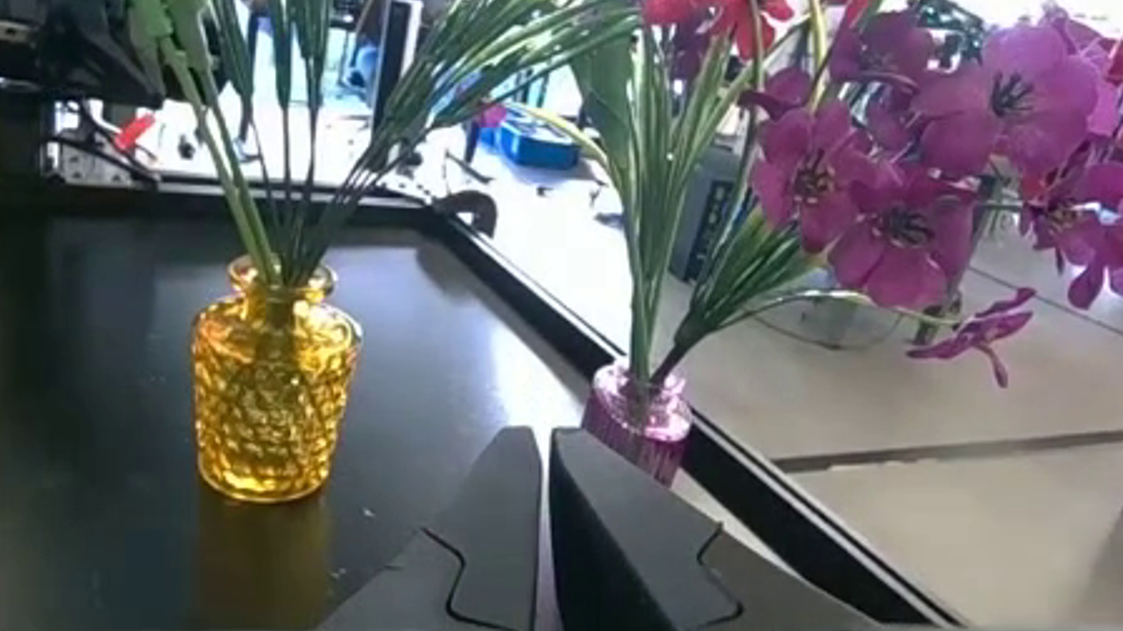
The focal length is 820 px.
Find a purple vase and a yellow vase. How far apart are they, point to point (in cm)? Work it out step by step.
Purple vase: at (640, 414), depth: about 36.0 cm
Yellow vase: at (276, 341), depth: about 34.0 cm
Difference in the image plane: about 15.8 cm
Depth difference = 36.0 - 34.0 = 2.0 cm
Total distance = sqrt(difference in the image plane^2 + depth difference^2) = sqrt(15.8^2 + 2.0^2) = 15.9 cm
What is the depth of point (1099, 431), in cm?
290.0
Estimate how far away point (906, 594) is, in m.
0.37
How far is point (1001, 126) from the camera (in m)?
0.22
